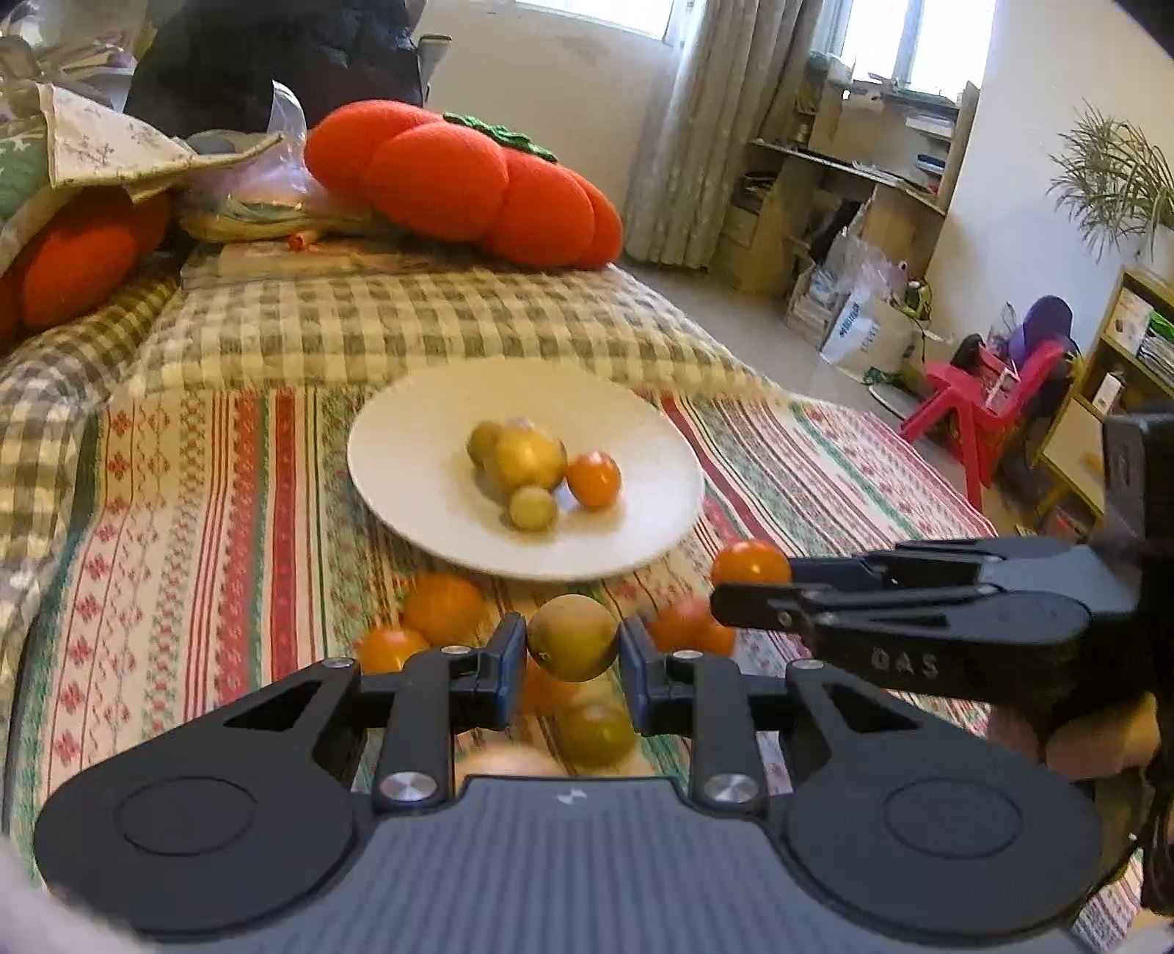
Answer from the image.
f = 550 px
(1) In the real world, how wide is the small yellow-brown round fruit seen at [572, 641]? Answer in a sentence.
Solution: A gripper closing on the small yellow-brown round fruit seen at [572, 641] needs an opening of about 2.5 centimetres.
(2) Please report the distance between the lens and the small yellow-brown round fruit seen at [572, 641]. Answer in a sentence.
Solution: From the lens, the small yellow-brown round fruit seen at [572, 641] is about 14.4 centimetres away.
